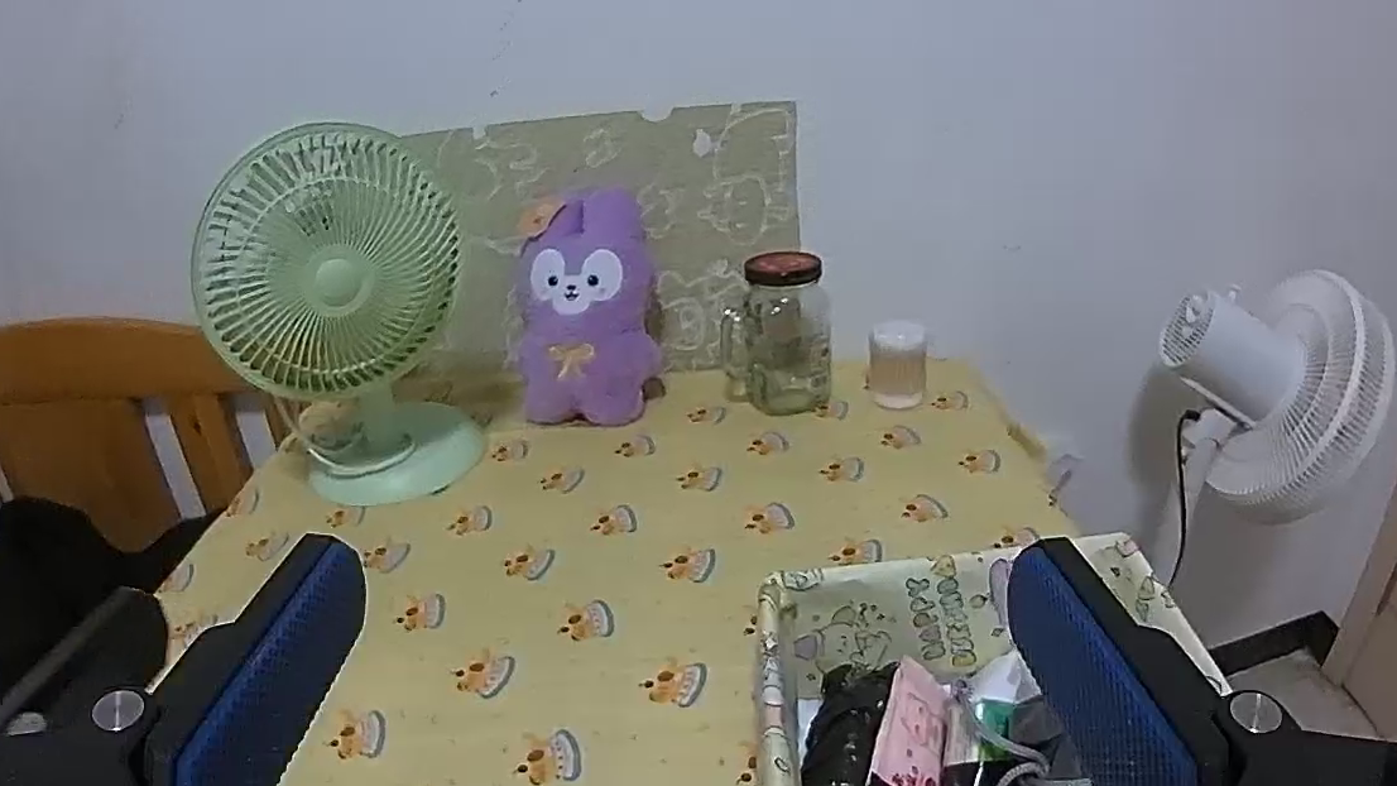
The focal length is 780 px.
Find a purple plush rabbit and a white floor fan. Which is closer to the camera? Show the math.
Purple plush rabbit: at (587, 276), depth: about 71.7 cm
White floor fan: at (1290, 372), depth: about 62.5 cm
Depths: 62.5 < 71.7
Closer to the camera: white floor fan
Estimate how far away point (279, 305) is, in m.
0.503
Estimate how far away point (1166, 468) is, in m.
0.884
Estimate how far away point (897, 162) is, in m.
0.760
